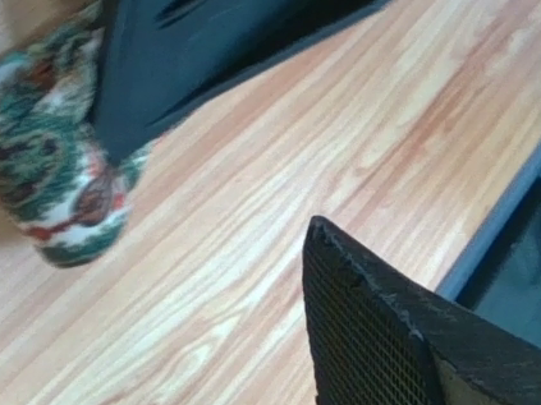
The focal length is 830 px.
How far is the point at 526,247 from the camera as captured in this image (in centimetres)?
40.6

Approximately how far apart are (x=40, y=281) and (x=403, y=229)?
16.7cm

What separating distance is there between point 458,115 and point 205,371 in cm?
16.3

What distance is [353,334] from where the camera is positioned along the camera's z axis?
118 mm

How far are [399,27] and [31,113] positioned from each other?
0.178 meters

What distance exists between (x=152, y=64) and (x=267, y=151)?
0.088 meters

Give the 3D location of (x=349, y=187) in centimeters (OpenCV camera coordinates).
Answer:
(2.7, -0.6, 30.7)

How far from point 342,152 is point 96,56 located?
13.2 centimetres

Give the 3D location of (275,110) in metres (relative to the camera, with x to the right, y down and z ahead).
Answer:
(0.001, -0.030, 0.274)

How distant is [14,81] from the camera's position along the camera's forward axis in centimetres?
18.6

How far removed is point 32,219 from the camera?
0.610 ft

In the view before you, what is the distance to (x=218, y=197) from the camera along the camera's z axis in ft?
0.845

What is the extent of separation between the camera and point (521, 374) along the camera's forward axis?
0.289ft

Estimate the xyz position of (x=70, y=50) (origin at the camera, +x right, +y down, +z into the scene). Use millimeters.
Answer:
(-48, -36, 191)

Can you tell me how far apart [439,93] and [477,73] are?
0.102 ft

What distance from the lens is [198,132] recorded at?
24.9 centimetres

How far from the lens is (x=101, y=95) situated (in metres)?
0.187

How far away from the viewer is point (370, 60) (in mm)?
308
